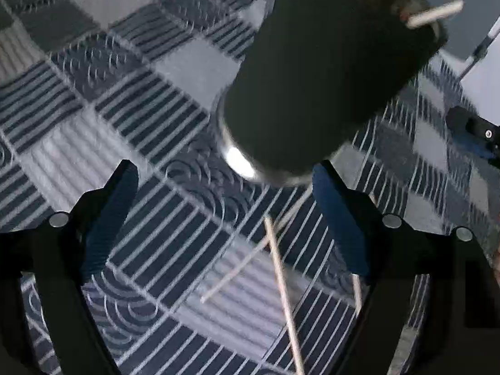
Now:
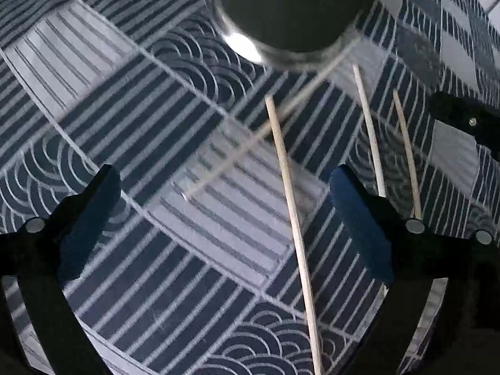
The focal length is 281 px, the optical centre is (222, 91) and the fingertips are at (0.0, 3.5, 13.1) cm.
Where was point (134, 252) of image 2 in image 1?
[163, 342]
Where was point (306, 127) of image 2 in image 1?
[297, 235]
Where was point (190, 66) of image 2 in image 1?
[200, 189]
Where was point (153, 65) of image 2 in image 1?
[168, 189]
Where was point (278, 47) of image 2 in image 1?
[274, 167]
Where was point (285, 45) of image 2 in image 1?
[281, 167]
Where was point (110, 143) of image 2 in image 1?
[136, 258]
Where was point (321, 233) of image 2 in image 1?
[307, 315]
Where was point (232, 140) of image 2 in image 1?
[237, 252]
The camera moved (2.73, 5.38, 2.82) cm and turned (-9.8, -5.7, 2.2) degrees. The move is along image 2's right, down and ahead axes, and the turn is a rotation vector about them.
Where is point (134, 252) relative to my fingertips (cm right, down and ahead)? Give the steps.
Match in image 1: (163, 342)
Lens distortion: significant, but it mostly cancels in the depth
Corrected for the turn = (163, 342) rotated by (9.8, 5.7, -2.2) degrees = (205, 265)
Disparity in x = 205 - 134 = 71 px
Pixels from centre = 205 - 222 = -17 px
Depth = (focal length * move right - pixels from centre * move ahead) / disparity = (281 * 2.73 - (-17) * 2.82) / 71 = (767.13 - (-47.94)) / 71 = 815.07 / 71 = 11.5 cm
Right of the camera ~ -4.2 cm
Down from the camera ~ 7.8 cm
Offset = (right, down, depth) - fingertips = (-4.2, 7.8, 11.5) - (0.0, 3.5, 13.1) = (-4.2, 4.3, -1.6) cm
Between the fingers? no
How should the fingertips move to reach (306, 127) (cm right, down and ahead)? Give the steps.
Match in image 1: (297, 235)
Lens distortion: too large to triangulate
Depth ~ 17.7 cm
Right of the camera ~ 5.5 cm
Down from the camera ~ 2.3 cm
Offset = (right, down, depth) - fingertips = (5.5, 2.3, 17.7) - (0.0, 3.5, 13.1) = (5.5, -1.2, 4.6) cm
Between the fingers? no
